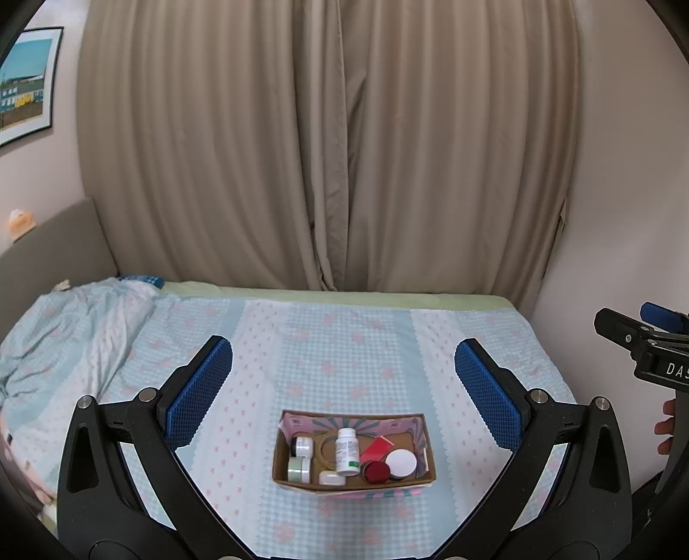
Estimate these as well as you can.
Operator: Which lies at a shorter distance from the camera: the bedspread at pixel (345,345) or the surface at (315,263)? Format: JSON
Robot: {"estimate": "bedspread at pixel (345,345)"}
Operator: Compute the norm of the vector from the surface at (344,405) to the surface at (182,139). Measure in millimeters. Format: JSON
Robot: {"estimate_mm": 1030}
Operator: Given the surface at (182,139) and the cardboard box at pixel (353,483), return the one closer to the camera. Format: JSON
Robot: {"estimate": "cardboard box at pixel (353,483)"}
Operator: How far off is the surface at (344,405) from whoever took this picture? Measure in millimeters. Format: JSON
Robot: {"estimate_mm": 641}
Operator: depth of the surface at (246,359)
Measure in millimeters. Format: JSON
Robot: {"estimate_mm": 744}
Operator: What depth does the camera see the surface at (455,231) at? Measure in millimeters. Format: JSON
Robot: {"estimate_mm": 942}
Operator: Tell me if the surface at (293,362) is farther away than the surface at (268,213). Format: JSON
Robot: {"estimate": false}
